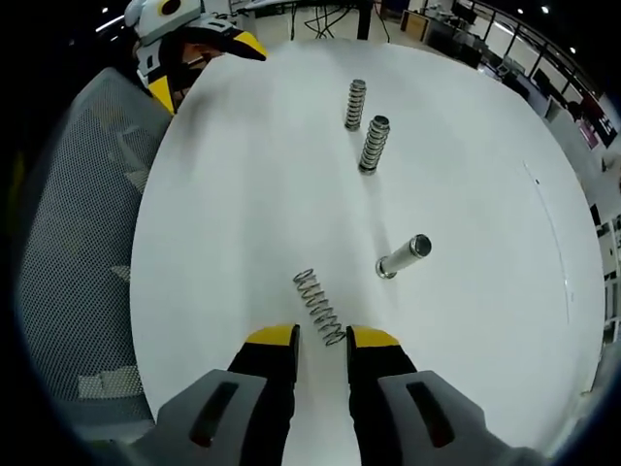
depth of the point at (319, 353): 12.5 cm
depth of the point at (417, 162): 18.2 cm
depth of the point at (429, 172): 17.9 cm
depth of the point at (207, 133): 20.1 cm
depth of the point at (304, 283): 14.2 cm
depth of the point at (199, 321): 13.1 cm
